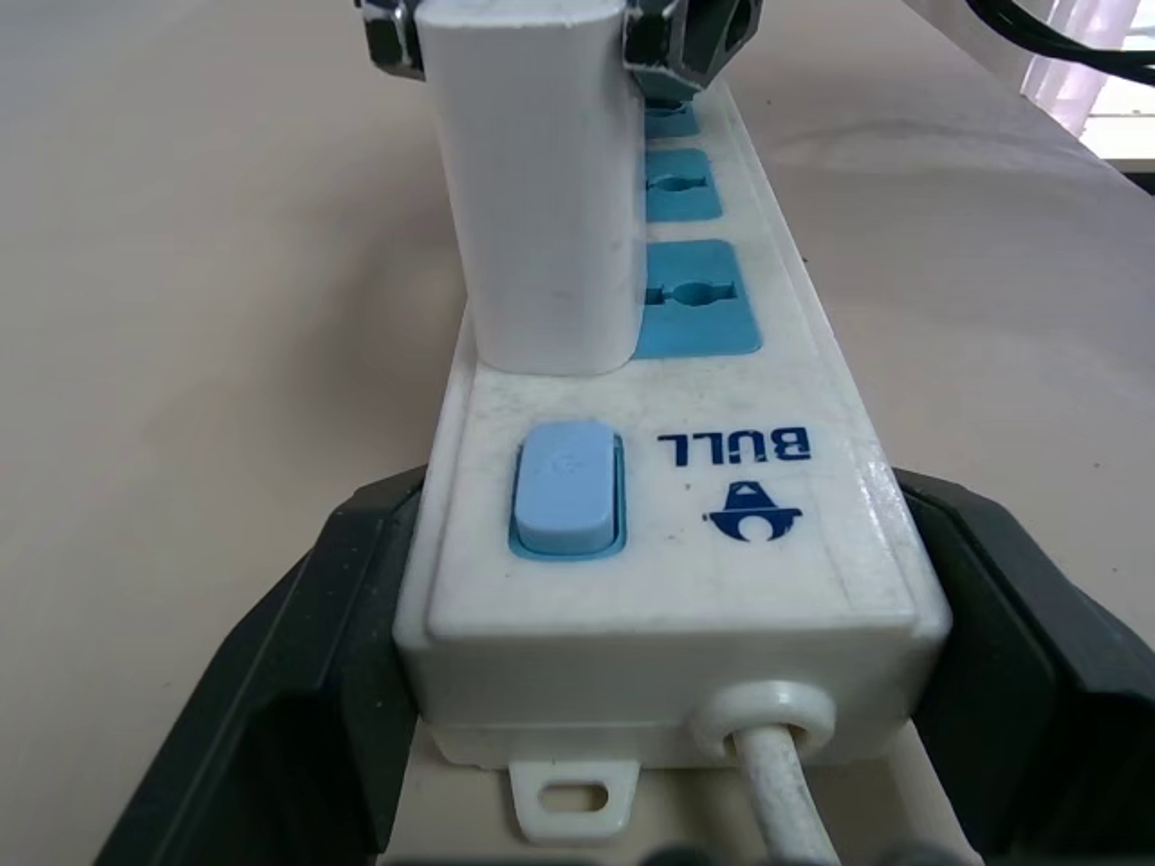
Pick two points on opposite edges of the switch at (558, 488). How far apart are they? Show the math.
True size ~ 1.1 cm
Opposite edges: (517, 488), (616, 488)
Size in pixels = 616 - 517 = 99 px
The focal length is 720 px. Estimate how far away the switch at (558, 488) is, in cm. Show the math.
Distance from the camera = focal length * true size / size in pixels = 720 * 1.1 / 99 = 8.0 cm
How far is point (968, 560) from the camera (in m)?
0.070
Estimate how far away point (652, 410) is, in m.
0.090
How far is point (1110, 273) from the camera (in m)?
0.175
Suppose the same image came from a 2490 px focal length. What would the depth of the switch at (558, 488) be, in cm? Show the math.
Distance from the camera = focal length * true size / size in pixels = 2490 * 1.1 / 99 = 27.7 cm
